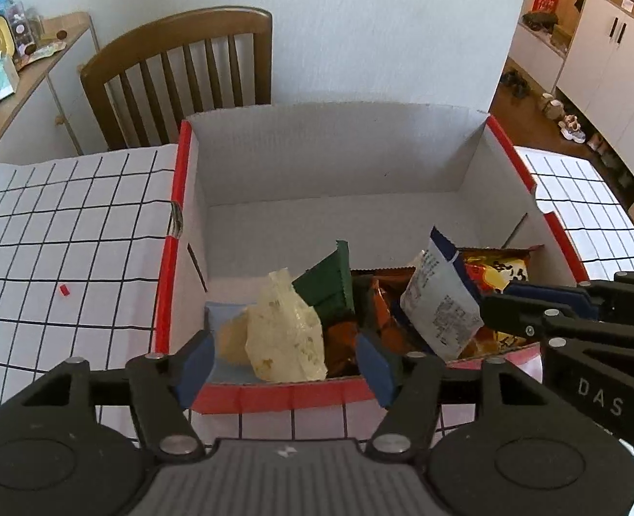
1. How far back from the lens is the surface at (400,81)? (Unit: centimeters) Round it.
105 cm
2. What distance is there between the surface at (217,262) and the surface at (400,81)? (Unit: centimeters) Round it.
100 cm
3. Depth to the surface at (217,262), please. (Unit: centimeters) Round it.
32 cm
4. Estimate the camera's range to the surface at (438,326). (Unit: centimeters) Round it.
22 cm
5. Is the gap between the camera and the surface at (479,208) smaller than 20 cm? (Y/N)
N
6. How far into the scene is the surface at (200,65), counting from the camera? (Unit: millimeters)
754 mm
